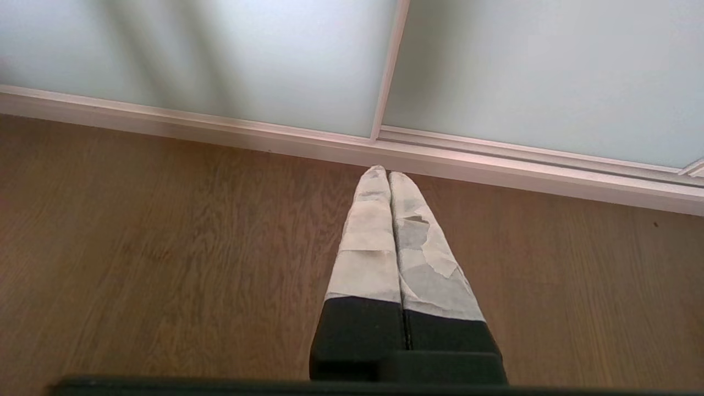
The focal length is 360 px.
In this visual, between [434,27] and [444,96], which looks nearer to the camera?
[434,27]

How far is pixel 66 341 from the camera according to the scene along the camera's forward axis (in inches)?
25.04

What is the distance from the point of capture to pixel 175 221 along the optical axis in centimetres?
75.4

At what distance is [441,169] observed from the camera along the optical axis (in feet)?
2.751

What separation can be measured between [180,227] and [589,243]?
93.0 cm

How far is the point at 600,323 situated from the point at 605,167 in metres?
0.341

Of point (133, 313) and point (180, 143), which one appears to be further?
point (180, 143)

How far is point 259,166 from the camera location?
2.724 feet

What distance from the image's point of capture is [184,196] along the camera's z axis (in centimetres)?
78.0

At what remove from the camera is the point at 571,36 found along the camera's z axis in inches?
19.72

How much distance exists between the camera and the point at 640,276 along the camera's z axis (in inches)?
32.44

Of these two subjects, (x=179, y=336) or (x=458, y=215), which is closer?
(x=179, y=336)

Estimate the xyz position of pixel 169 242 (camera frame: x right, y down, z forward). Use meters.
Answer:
(-0.387, 0.089, 0.733)

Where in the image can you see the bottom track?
(440, 159)

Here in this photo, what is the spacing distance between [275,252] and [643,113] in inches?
29.29

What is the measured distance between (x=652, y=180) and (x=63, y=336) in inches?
49.74

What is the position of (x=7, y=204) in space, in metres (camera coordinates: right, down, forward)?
(-0.726, 0.012, 0.735)

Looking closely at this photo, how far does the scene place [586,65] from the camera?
54.4cm
